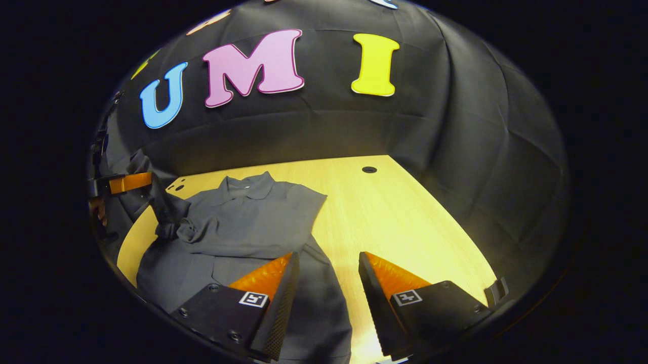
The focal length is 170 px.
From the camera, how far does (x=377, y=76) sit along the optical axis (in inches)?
16.24

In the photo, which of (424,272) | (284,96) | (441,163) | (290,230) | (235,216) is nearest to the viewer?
(424,272)

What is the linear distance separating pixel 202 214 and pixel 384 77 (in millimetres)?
772

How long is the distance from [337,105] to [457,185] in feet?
1.921

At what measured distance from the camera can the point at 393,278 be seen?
8.8 cm

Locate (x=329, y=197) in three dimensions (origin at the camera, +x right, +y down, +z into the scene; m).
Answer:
(0.011, 0.034, 0.432)

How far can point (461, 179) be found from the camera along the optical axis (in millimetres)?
481

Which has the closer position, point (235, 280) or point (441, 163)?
point (235, 280)

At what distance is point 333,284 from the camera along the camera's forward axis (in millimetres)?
208

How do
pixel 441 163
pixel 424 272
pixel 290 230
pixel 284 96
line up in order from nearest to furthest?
pixel 424 272 < pixel 290 230 < pixel 284 96 < pixel 441 163

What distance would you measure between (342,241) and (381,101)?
0.536 meters

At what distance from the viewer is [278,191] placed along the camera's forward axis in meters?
0.458

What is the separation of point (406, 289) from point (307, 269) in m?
0.204

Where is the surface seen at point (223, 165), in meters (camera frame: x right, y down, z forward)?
(-0.452, -0.104, 0.612)

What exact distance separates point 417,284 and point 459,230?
1.048ft

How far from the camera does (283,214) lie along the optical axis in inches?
13.81

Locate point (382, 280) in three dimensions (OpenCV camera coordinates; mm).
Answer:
(39, 73, 89)

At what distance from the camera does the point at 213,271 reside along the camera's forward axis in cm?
21.4

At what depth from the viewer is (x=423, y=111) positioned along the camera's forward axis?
51.7 centimetres

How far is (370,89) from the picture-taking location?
0.452m

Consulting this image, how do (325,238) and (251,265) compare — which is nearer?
(251,265)

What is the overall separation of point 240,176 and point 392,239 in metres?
0.572

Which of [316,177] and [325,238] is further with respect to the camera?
[316,177]
